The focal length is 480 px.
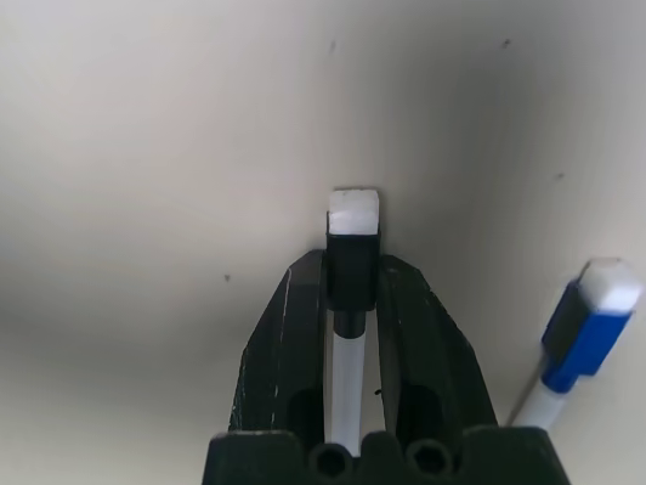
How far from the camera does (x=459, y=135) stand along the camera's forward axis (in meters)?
0.10

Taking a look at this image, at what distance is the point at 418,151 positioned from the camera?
0.342 feet

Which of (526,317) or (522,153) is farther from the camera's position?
(526,317)

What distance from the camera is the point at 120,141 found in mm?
102

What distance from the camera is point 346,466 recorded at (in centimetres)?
6.3

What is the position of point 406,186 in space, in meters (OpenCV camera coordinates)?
(0.019, -0.013, 0.109)

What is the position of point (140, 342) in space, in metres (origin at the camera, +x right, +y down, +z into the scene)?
(-0.052, 0.028, 0.136)

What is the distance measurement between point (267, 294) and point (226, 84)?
55mm

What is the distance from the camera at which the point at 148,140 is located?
0.10m

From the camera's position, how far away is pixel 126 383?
5.73 inches

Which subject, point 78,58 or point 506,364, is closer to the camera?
point 78,58

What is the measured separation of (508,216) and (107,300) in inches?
4.11

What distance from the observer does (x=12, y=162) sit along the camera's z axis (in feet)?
0.34

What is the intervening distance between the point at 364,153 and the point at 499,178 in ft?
0.10

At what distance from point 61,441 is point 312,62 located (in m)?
0.15

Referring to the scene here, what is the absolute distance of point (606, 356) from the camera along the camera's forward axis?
0.451ft

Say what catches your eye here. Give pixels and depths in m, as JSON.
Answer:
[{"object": "white pen", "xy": [353, 215], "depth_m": 0.113}]

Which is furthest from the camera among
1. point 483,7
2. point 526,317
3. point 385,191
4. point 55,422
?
point 55,422
